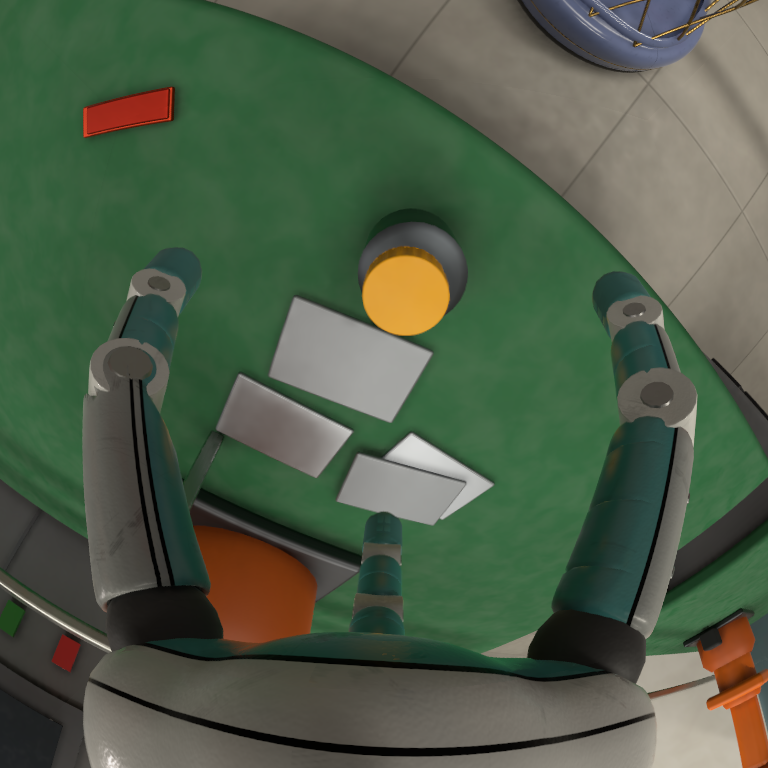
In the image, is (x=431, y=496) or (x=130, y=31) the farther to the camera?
(x=431, y=496)

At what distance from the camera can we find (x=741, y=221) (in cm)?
91.0

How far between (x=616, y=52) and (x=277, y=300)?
1.040 m

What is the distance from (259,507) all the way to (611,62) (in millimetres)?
1272

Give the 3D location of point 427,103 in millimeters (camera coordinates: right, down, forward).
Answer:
(31, -200, 227)

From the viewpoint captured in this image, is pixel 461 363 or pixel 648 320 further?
pixel 461 363

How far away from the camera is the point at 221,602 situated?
389 mm

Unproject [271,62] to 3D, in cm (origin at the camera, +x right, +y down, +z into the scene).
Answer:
(-8.1, -23.2, 20.6)

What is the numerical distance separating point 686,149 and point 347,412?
1.347 m

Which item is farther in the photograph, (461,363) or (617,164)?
(617,164)

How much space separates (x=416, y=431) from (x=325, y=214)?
0.743ft

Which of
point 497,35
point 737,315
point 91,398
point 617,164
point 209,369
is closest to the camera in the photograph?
point 91,398

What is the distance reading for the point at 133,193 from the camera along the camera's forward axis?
0.855 feet

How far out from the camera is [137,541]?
46 mm

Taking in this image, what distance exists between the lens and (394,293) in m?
0.226

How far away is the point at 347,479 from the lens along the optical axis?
423 mm

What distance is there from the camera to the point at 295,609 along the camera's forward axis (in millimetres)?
454

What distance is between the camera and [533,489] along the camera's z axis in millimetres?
440

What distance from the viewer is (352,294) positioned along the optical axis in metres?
0.313

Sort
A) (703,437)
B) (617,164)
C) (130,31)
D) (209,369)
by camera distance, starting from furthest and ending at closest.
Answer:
(617,164)
(703,437)
(209,369)
(130,31)

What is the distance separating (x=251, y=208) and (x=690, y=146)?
4.490 ft

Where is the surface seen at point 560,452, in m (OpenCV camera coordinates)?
(0.199, 0.077, 0.404)

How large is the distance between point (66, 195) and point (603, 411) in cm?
58.8
